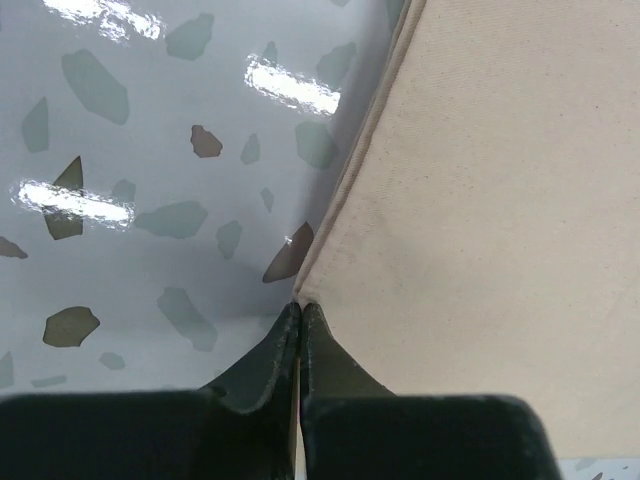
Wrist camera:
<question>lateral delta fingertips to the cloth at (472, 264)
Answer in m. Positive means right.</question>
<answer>0.069</answer>
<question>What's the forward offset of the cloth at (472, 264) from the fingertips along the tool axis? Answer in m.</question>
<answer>0.020</answer>
